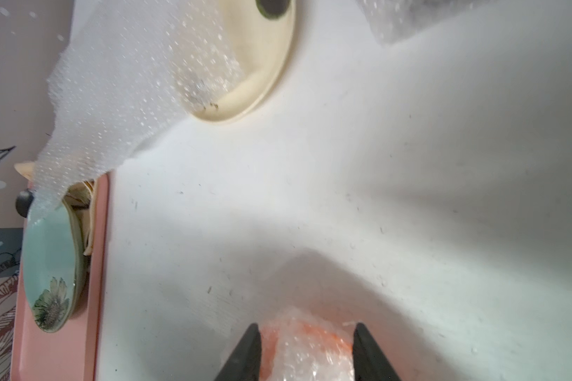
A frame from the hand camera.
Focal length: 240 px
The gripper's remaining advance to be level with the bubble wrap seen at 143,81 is 0.24 m.
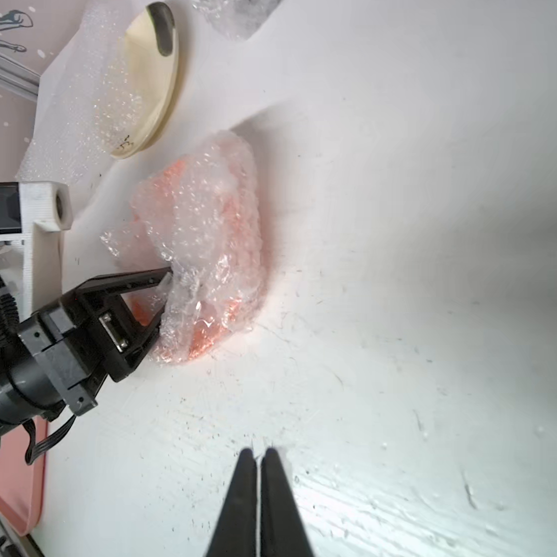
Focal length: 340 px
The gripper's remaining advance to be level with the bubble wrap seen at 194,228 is 0.14 m.
